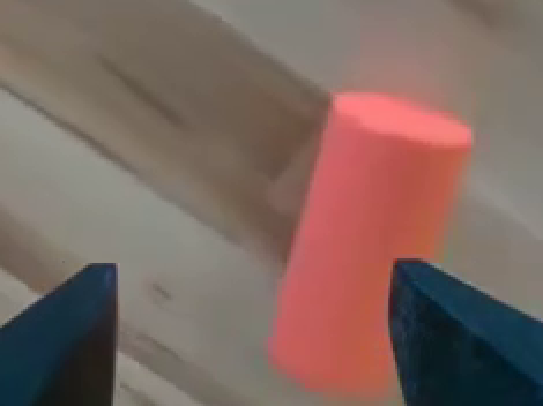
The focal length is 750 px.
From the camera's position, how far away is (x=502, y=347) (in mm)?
80

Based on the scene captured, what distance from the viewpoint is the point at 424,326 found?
96mm

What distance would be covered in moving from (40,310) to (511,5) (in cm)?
12.3

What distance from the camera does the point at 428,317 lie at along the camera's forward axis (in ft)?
0.307

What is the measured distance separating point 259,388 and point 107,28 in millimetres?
101

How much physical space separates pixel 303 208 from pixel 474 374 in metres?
0.089

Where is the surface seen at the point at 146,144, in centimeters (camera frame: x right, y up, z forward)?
(-3.1, 1.5, 18.2)

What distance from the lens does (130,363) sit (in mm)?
203

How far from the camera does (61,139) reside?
18.4 centimetres

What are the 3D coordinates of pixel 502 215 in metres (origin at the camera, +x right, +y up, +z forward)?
(0.052, -0.003, 0.179)

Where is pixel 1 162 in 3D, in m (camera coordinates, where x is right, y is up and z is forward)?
(-0.070, 0.010, 0.187)

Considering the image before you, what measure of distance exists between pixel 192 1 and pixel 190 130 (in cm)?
3.1

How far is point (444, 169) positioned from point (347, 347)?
0.143ft

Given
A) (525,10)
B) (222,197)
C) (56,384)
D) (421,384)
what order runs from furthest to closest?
(222,197), (525,10), (421,384), (56,384)

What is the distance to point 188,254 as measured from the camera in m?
0.191

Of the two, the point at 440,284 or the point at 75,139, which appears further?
the point at 75,139

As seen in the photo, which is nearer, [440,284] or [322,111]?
[440,284]

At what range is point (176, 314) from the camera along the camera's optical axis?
0.646 ft

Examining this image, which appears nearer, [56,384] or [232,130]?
[56,384]

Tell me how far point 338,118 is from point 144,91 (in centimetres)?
4.9

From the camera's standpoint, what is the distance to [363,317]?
163 mm

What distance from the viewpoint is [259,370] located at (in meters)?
0.200

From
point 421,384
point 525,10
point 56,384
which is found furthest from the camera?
point 525,10
